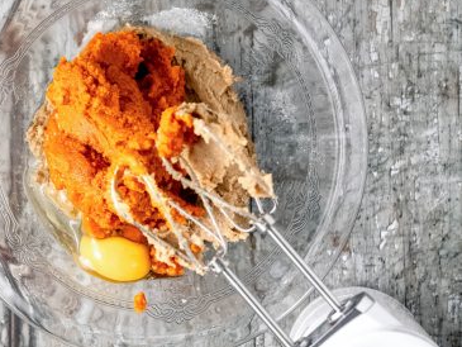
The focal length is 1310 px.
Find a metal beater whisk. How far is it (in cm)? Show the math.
Pixel: (213, 228)
Endpoints: (119, 170), (337, 317)
Apparent size = sqrt((337 - 119)^2 + (317 - 170)^2) = 263 px
Actual size ≈ 14.9 cm
Depth = focal length * actual size / apparent size = 1310 * 14.9 / 263 = 74.2 cm
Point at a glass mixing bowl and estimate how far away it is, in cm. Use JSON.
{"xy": [272, 100], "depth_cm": 81.8}
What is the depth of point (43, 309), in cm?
79.4
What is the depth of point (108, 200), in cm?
75.4
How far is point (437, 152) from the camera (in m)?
0.837
